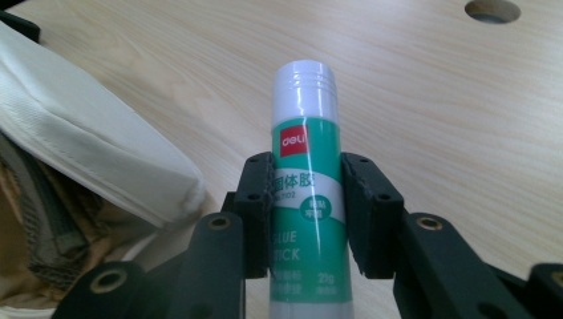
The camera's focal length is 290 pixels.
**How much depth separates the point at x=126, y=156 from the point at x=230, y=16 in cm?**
21.3 centimetres

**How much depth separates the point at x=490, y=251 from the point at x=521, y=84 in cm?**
6.8 centimetres

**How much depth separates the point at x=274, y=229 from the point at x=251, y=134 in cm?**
14.6 centimetres

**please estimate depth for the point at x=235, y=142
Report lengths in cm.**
23.4 centimetres

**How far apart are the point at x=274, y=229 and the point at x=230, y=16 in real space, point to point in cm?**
32.1 centimetres

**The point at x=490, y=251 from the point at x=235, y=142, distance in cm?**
18.5 centimetres

